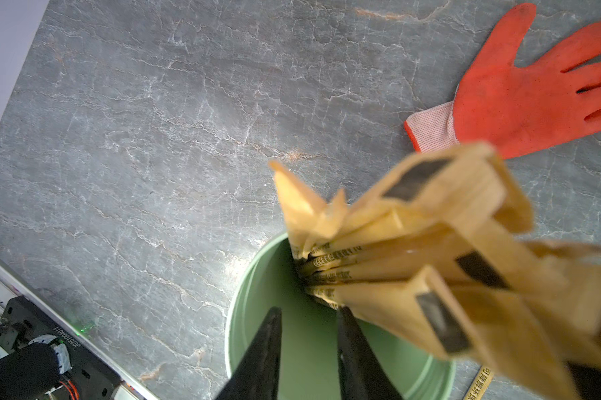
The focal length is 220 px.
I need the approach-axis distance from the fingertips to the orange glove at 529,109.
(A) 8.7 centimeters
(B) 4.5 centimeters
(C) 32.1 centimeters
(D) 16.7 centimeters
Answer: D
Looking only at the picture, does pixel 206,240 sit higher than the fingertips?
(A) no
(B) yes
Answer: B
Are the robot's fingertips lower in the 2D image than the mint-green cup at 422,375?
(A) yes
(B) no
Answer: B
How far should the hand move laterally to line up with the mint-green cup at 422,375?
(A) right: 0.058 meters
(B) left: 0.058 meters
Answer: A
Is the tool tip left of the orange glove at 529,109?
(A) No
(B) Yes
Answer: B
